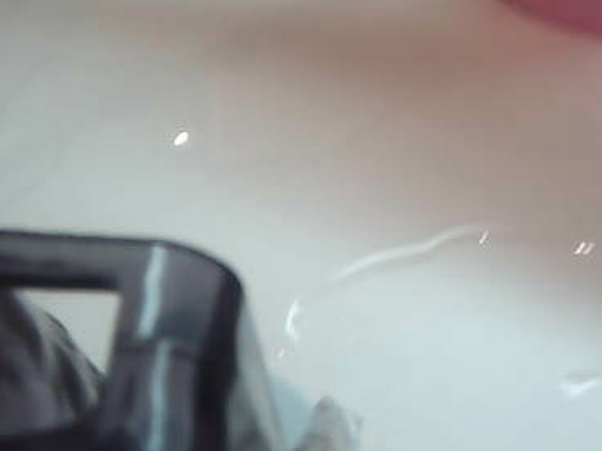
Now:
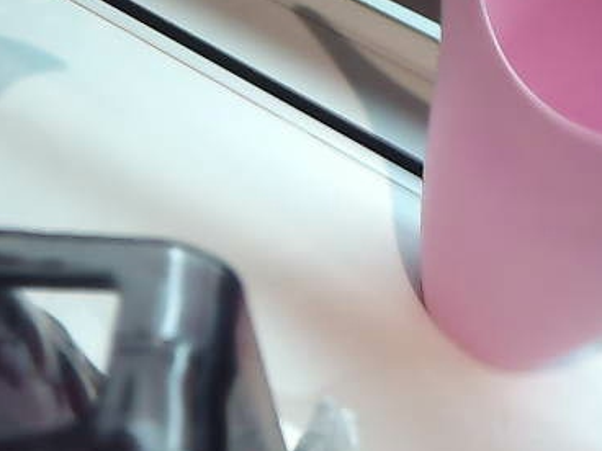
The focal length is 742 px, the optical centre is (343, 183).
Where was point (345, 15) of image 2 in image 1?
out of view
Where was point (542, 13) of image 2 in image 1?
out of view
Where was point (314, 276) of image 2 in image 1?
[340, 10]
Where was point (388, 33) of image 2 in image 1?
out of view
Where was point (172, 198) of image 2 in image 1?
out of view
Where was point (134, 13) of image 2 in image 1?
out of view
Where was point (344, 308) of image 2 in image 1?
[385, 31]
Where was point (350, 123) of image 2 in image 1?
out of view
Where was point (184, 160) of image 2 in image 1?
out of view
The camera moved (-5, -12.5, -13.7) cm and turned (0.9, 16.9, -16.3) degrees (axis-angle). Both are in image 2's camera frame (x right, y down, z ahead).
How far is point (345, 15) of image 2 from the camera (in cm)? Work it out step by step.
Same point in image 1: out of view, so can't triangulate
Depth by eye ~ 58.9 cm
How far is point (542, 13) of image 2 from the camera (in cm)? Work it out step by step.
Same point in image 1: out of view, so can't triangulate
Depth by eye ~ 33.9 cm
